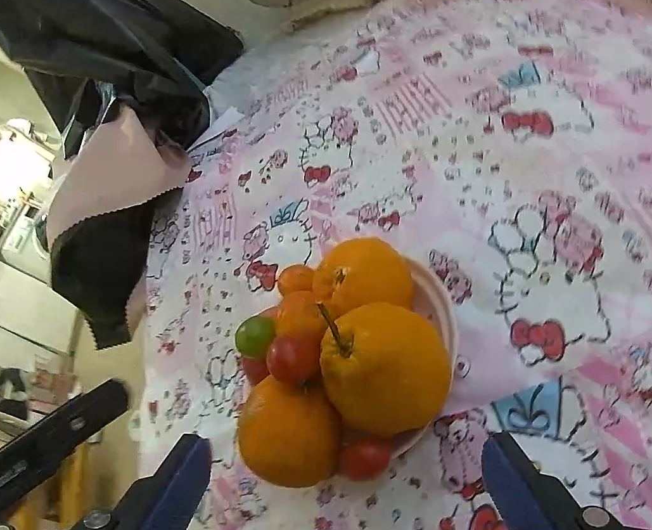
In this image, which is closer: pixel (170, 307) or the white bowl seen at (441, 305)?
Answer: white bowl seen at (441, 305)
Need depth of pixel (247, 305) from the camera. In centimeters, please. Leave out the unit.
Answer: 43.8
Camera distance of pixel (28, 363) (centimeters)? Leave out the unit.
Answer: 191.0
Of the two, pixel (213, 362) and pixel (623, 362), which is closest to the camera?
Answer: pixel (623, 362)
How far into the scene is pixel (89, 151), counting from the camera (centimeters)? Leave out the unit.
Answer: 63.8
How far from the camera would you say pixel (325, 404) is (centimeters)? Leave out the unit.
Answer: 23.6
